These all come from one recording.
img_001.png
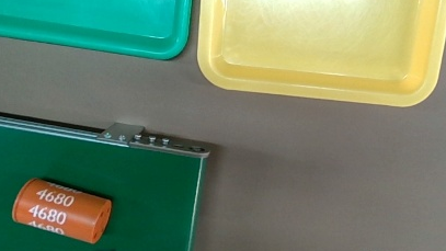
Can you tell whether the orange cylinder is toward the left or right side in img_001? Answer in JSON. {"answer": "left"}
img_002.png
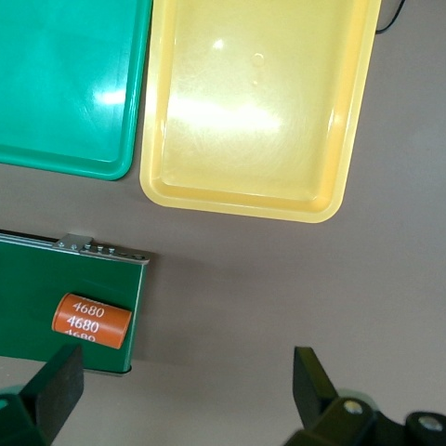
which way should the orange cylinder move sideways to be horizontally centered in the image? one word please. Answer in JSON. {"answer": "right"}
